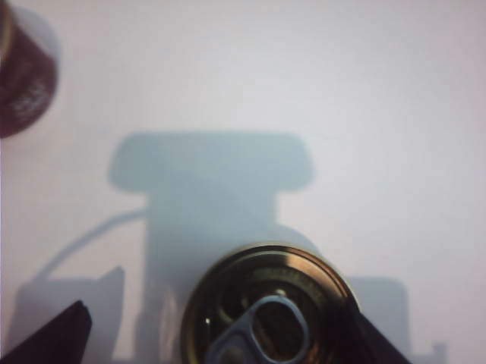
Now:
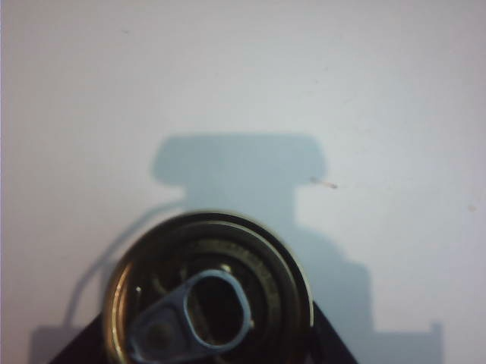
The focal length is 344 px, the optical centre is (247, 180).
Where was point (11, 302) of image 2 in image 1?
out of view
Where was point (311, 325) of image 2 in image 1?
on the gripper
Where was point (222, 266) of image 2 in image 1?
moved
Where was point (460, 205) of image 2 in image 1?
out of view
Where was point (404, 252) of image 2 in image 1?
[173, 14]
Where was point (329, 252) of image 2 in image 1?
[95, 25]
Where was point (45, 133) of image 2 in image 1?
out of view
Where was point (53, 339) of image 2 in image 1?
out of view
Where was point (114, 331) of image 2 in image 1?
on the gripper
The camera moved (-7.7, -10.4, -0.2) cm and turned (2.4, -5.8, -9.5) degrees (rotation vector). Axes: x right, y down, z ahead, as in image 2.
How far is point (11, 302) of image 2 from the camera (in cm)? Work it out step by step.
In image 1: out of view, so can't triangulate
Depth ≈ 16.2 cm
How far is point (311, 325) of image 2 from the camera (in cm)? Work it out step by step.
In image 1: it moves with the camera, so can't triangulate
Depth ≈ 8.9 cm
